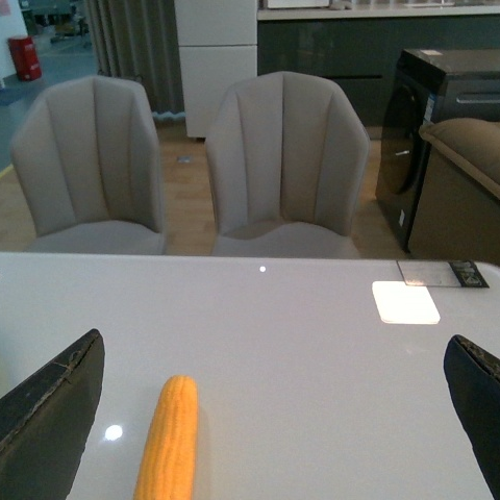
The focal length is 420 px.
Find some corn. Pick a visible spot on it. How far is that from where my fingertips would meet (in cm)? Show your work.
Where the fingertips would meet: at (272, 348), depth ≈ 10.0 cm
Corn: at (169, 443), depth ≈ 38.3 cm
Forward = object depth − fingertip depth = 38.3 − 10.0 = 28.3 cm
Right of the fingertips ≈ -7.4 cm
Down from the fingertips ≈ 15.2 cm
Straight-line distance = √(forward² + right² + down²) = √(28.3² + (-7.4)² + 15.2²) = 33.0 cm
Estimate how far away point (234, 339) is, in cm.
58.4
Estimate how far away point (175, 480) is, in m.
0.355
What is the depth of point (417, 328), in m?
0.598
